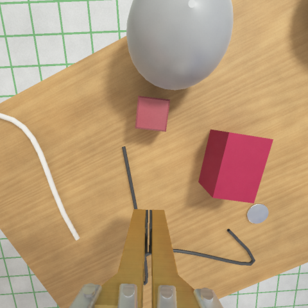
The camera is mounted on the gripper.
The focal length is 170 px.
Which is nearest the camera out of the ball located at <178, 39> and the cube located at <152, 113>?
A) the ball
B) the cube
A
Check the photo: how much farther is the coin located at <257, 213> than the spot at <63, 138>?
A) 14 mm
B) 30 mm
B
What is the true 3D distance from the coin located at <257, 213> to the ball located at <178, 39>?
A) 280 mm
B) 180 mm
B
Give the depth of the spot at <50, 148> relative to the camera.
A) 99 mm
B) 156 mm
B
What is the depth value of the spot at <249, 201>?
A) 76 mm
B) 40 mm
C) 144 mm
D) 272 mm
C
